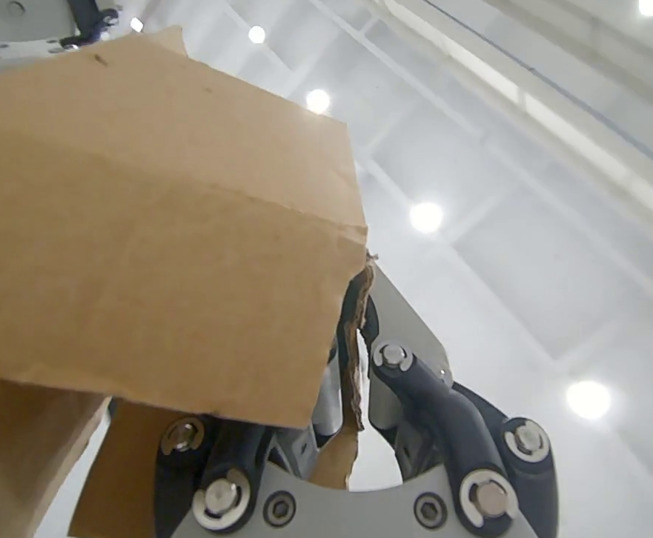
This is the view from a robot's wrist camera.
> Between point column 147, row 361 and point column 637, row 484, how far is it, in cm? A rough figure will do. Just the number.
399
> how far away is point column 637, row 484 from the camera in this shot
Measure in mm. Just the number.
2575
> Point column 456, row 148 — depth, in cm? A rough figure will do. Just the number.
391
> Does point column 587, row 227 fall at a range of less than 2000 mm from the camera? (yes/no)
no
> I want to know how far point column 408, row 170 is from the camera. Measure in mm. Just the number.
4195
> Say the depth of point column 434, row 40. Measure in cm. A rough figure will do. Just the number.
374
